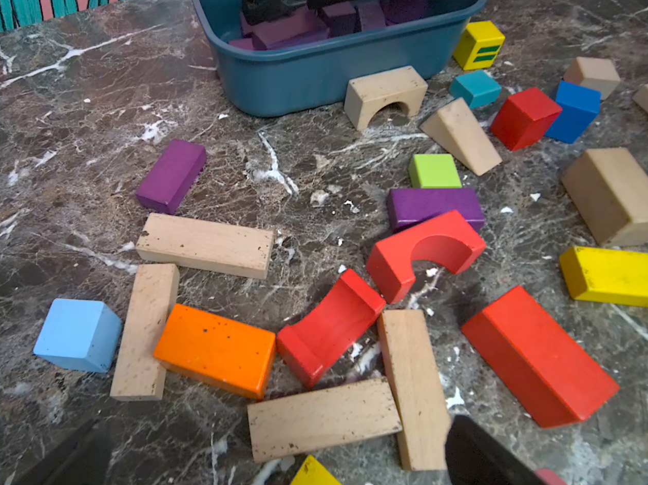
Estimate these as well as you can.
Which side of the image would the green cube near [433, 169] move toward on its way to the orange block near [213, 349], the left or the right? left
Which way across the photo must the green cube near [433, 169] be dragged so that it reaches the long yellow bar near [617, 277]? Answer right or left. right
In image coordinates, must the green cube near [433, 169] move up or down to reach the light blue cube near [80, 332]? down
